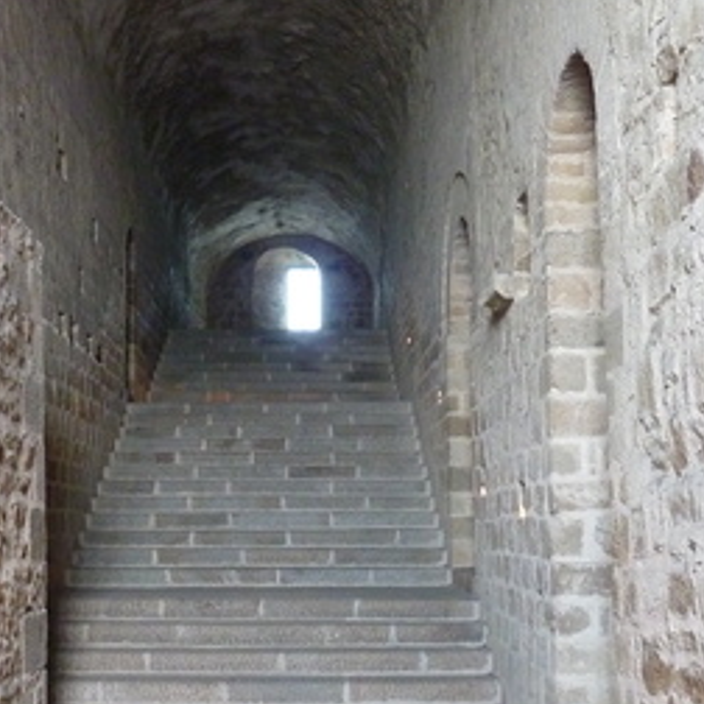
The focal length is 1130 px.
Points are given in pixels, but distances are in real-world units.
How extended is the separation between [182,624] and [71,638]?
2.14ft

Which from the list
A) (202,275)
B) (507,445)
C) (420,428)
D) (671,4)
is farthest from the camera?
(202,275)

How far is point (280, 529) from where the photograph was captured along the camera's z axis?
8178 millimetres

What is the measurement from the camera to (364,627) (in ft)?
21.4

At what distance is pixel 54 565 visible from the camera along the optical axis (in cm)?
712

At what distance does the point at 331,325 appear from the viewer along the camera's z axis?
71.7 feet

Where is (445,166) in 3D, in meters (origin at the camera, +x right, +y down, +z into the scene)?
(0.68, -1.36, 8.42)

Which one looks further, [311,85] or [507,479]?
[311,85]

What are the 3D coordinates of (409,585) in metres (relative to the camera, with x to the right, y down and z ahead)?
(0.39, 1.59, 7.60)

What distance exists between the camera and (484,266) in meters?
6.64

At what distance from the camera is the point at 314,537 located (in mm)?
8207

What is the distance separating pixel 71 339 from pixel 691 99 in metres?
6.01

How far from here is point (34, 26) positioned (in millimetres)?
7820

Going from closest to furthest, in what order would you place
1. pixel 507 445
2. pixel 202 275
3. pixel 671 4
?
1. pixel 671 4
2. pixel 507 445
3. pixel 202 275

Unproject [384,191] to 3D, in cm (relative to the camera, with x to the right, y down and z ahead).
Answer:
(36, -184, 1319)

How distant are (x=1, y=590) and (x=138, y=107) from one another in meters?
8.14

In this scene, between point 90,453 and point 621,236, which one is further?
point 90,453

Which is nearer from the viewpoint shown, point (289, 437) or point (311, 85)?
point (289, 437)

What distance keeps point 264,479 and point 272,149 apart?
7287mm

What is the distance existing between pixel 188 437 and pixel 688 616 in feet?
24.1

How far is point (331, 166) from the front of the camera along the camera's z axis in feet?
49.6

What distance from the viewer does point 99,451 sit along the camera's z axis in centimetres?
906

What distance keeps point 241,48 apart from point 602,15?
863 cm
